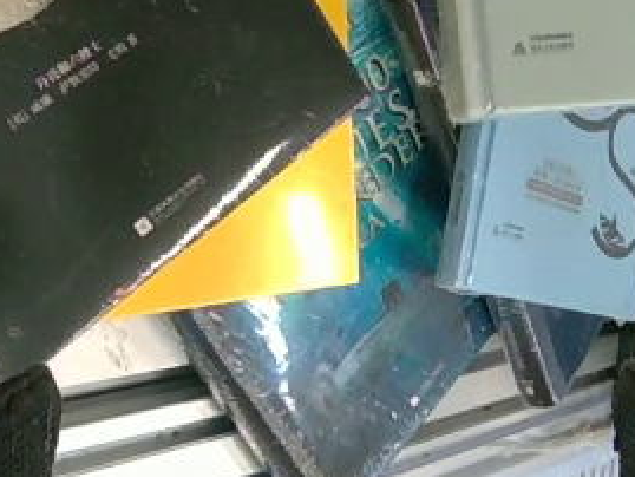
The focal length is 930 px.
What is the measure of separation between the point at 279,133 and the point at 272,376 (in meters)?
0.109

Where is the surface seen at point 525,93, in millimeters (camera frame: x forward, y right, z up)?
(293, 66, 46)

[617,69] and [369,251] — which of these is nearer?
[617,69]

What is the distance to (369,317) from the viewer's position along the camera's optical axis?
381 mm

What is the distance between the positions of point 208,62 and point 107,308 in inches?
3.03

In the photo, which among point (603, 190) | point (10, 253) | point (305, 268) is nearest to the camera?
point (10, 253)

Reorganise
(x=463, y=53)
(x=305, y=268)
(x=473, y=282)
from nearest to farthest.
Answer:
1. (x=463, y=53)
2. (x=305, y=268)
3. (x=473, y=282)

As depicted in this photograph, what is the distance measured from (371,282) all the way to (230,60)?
0.443 ft

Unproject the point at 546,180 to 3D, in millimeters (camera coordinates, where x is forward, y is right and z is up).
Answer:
(389, 97, 24)

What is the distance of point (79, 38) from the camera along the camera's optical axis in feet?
0.833

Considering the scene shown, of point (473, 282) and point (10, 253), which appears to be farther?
point (473, 282)

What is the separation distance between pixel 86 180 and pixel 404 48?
0.149 meters

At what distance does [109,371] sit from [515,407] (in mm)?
252

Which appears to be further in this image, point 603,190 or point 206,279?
point 603,190

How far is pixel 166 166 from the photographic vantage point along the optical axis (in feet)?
0.883

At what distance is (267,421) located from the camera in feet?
1.179

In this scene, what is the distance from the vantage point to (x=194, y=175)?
0.896 ft

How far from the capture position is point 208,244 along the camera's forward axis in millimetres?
294

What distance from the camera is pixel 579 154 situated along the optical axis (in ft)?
1.328

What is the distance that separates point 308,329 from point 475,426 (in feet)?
0.536

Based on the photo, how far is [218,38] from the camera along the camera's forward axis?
27.2 centimetres

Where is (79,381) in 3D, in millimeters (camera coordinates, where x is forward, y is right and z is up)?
(336, -86, -52)

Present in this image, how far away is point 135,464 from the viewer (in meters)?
0.355
